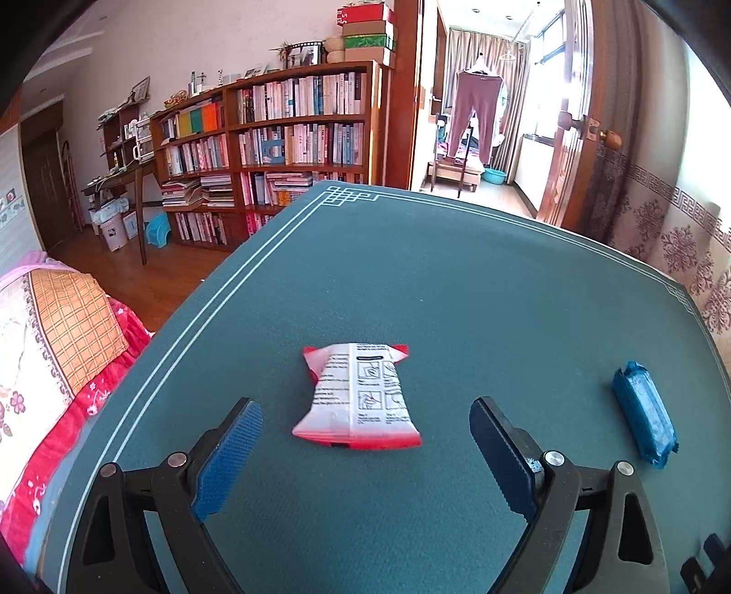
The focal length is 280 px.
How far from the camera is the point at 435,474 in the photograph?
0.440 ft

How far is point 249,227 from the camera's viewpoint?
1.531 m

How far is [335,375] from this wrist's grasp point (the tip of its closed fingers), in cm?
2.5

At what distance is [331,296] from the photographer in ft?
0.761

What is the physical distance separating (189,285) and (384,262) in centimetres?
162.3

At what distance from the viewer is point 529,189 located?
283.7 cm

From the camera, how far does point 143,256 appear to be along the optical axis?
1.593 m

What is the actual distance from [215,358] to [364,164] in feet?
3.792

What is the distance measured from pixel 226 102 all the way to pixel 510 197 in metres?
3.208

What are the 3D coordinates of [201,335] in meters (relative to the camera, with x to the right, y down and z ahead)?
(-0.134, 0.011, 0.199)

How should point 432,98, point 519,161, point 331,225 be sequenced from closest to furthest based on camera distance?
point 331,225, point 432,98, point 519,161

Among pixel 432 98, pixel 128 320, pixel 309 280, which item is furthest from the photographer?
pixel 432 98

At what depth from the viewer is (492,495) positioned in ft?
0.403

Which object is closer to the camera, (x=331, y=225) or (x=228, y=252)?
(x=331, y=225)

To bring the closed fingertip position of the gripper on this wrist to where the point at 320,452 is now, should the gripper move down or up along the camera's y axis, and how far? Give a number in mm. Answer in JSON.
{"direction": "down", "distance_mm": 38}

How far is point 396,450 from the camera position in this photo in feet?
0.475

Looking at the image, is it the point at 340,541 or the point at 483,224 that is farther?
the point at 483,224

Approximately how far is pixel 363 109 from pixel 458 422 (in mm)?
1243

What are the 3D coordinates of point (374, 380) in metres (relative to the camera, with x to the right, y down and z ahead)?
(0.004, 0.032, 0.149)

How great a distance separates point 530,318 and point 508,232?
0.543 feet

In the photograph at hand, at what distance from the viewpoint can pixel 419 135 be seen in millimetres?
1192

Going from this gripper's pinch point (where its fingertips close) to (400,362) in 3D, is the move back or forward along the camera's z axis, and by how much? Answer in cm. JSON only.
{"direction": "forward", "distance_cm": 5.7}

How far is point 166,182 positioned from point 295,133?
3.725 ft

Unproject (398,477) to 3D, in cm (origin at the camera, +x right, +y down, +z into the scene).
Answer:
(1.7, 8.4, 13.4)

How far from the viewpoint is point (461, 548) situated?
0.339ft

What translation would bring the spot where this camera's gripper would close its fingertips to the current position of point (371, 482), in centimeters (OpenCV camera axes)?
(0.2, 5.0, 0.1)

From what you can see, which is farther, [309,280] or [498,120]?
[498,120]
